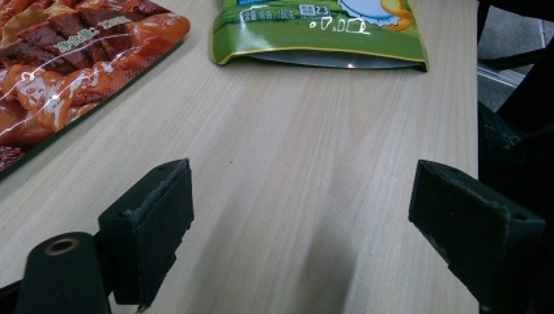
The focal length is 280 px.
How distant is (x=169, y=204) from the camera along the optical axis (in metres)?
0.074

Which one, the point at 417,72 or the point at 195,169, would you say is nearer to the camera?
the point at 195,169

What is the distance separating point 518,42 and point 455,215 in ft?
5.507

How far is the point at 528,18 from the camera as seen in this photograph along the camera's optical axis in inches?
54.13

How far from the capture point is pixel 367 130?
15.6 centimetres

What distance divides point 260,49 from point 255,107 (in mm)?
34

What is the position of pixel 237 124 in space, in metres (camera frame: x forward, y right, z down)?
(0.146, -0.020, -0.016)

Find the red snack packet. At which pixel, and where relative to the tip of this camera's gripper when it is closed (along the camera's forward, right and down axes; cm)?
(59, 72), offset (2.3, -11.5, -4.7)

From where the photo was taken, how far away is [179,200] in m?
0.080

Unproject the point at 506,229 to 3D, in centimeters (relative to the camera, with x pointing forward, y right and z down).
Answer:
(6.0, 5.0, 1.6)

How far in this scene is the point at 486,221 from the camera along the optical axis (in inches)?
2.57

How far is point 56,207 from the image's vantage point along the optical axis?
0.116m

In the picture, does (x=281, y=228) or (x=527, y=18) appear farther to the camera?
(x=527, y=18)

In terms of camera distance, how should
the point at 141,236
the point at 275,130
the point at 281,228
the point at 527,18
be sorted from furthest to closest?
the point at 527,18
the point at 275,130
the point at 281,228
the point at 141,236

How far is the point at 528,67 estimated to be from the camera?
3.897 ft

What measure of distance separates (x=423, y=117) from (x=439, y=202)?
3.98 inches

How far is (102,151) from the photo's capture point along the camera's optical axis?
5.12 inches
